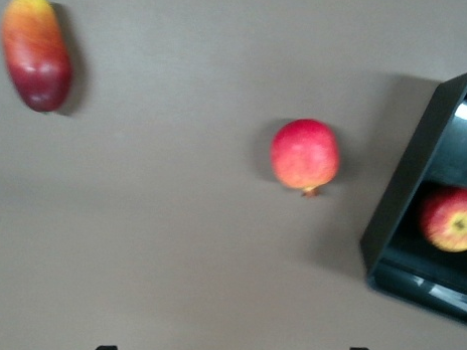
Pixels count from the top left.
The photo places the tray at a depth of 40.2 cm.
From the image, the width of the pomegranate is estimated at 7.4 cm.
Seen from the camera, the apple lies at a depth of 41.8 cm.
